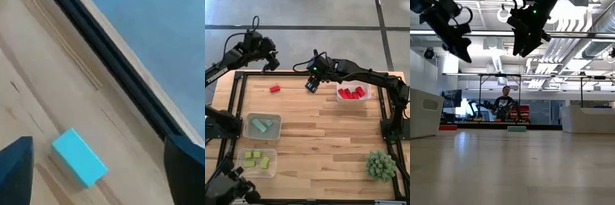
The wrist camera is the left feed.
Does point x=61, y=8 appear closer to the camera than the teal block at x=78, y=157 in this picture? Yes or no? no
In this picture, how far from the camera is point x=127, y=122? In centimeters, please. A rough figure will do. Point x=127, y=122 appears at a camera distance of 38 cm.
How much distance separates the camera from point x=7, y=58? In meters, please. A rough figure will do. Point x=7, y=58 is at a depth of 0.36 m.
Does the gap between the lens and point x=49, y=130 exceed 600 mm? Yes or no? no
